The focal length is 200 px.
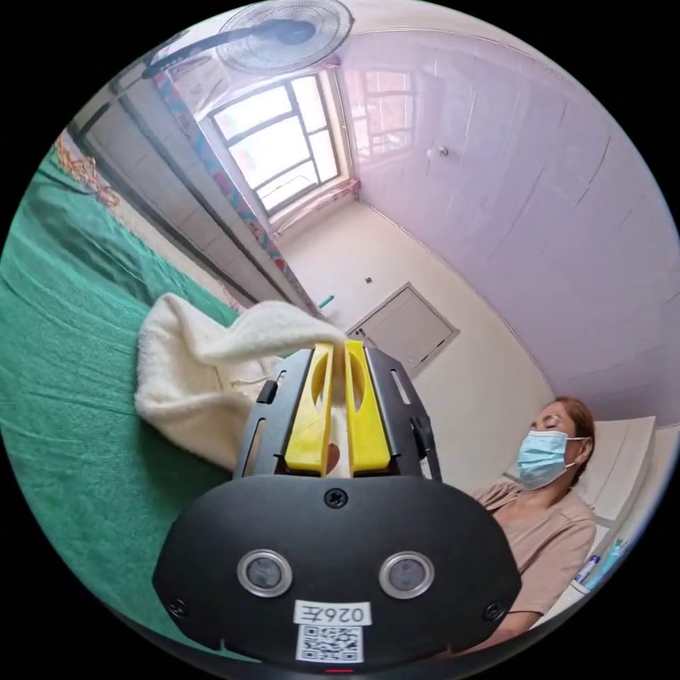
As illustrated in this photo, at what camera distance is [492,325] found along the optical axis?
2722 millimetres

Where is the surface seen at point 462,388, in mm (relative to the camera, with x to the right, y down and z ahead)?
(1742, 619, 2550)

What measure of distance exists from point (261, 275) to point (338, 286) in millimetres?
1903

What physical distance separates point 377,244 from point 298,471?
12.583 feet

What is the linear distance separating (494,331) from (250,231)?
351.3 centimetres

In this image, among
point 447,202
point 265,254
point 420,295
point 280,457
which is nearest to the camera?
point 280,457

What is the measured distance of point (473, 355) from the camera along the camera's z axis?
2649mm

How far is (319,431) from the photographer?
0.072 meters

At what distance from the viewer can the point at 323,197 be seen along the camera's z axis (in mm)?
3033

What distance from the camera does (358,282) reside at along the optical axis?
3210 mm

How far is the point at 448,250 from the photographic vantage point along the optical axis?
9.296 feet

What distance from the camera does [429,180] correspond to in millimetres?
2065

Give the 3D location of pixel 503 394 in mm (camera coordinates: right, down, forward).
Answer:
(2473, 752, 2407)

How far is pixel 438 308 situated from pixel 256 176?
3514 millimetres

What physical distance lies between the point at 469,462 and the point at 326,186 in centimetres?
517.5

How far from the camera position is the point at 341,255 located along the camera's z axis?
335.2 cm

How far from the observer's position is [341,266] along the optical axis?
3305mm

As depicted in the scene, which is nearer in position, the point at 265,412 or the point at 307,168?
the point at 265,412

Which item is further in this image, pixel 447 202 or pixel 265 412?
pixel 447 202

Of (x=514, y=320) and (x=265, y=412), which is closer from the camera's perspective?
(x=265, y=412)

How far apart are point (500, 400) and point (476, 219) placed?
262.0 centimetres

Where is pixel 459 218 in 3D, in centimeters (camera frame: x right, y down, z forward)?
(166.3, -181.0, 219.6)

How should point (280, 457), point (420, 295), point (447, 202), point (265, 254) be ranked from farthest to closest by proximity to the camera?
point (420, 295) > point (447, 202) > point (265, 254) > point (280, 457)
